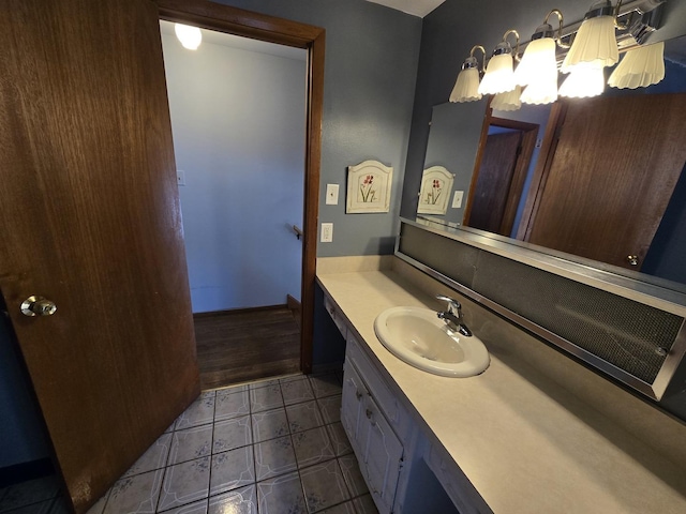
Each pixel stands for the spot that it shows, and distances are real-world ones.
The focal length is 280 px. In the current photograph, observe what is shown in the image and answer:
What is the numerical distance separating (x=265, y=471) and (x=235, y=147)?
219 cm

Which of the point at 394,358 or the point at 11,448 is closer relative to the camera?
the point at 394,358

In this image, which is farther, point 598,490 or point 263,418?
point 263,418

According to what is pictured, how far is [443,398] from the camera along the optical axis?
77 centimetres

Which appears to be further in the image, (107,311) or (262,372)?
(262,372)

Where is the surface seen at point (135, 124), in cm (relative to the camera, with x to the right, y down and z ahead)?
(-80, -51, 108)

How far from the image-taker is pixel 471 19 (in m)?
1.21

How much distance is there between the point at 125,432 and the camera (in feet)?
4.01

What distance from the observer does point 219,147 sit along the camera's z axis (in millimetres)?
2211

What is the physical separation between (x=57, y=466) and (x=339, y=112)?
6.06 ft

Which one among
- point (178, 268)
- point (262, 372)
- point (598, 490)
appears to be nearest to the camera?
point (598, 490)

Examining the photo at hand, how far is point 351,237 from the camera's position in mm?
1692

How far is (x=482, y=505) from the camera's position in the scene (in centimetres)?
55

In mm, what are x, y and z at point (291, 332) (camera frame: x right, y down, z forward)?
(-453, 659, 2422)

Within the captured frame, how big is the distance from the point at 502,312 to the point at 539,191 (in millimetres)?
452

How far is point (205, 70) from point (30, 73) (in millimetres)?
1515

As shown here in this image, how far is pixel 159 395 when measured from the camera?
4.51 ft

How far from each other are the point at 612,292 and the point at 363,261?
119cm

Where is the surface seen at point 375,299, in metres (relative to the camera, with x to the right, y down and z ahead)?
(0.16, 0.21, 1.37)

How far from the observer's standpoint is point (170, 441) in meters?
1.42

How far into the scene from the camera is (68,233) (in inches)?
35.9

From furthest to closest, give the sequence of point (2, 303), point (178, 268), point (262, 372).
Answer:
point (262, 372) → point (178, 268) → point (2, 303)

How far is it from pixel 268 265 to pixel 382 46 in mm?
1912
